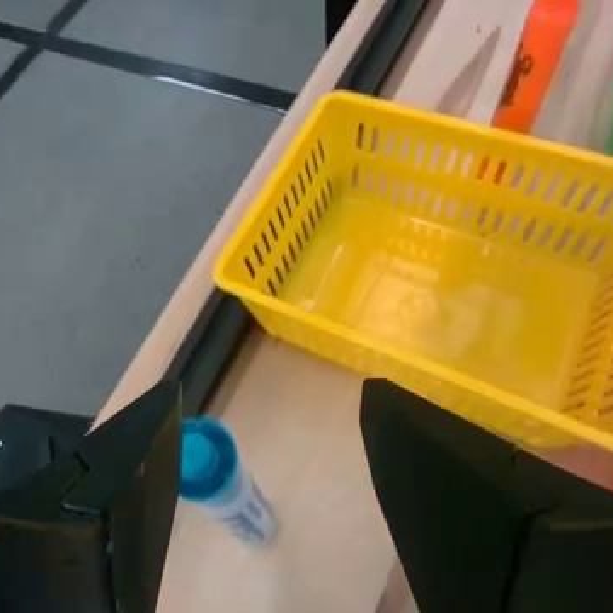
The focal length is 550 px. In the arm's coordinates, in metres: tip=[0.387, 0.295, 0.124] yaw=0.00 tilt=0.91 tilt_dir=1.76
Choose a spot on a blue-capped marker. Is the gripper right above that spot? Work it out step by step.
Blue-capped marker: at (222, 481)
Going straight down, the gripper lands at: (329, 524)
Gap right in the picture ≈ -0.016 m
Gap up in the picture ≈ -0.010 m, after correcting for the viewing angle (in raw pixels, the point is above the landing spot)
Picture right, in the arm's axes = (cos(yaw), sin(yaw)) = (cos(0.00), sin(0.00)) = (1.000, 0.000)
Picture up, in the arm's axes = (-sin(yaw), cos(yaw)) = (0.000, 1.000)
Move = gap right × picture right + gap up × picture up = -0.016 × (1.000, 0.000) + (-0.010) × (0.000, 1.000) = (-0.016, -0.010) m
New position = tip + move = (0.387, 0.295) + (-0.016, -0.010) = (0.371, 0.285) m
Distance to move = √((-0.016)² + (-0.010)²) = 0.019 m
Lined up (within 0.02 m)? 0.019 < 0.02, so yes
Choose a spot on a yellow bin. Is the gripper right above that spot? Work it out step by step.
Yellow bin: at (453, 315)
Going straight down, the gripper lands at: (329, 524)
Gap right in the picture ≈ 0.063 m
Gap up in the picture ≈ 0.085 m
Picture right, in the arm's axes = (cos(yaw), sin(yaw)) = (cos(0.00), sin(0.00)) = (1.000, 0.000)
Picture up, in the arm's axes = (-sin(yaw), cos(yaw)) = (0.000, 1.000)
Move = gap right × picture right + gap up × picture up = 0.063 × (1.000, 0.000) + 0.085 × (0.000, 1.000) = (0.063, 0.085) m
New position = tip + move = (0.387, 0.295) + (0.063, 0.085) = (0.450, 0.380) m
Distance to move = √(0.063² + 0.085²) = 0.106 m
Lined up (within 0.02 m)? 0.106 ≥ 0.02, so no
